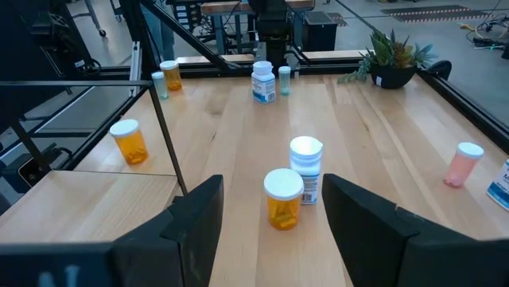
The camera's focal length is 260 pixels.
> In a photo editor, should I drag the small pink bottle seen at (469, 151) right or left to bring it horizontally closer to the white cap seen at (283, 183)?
Left.
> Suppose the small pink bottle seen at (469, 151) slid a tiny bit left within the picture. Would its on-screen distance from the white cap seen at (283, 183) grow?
No.
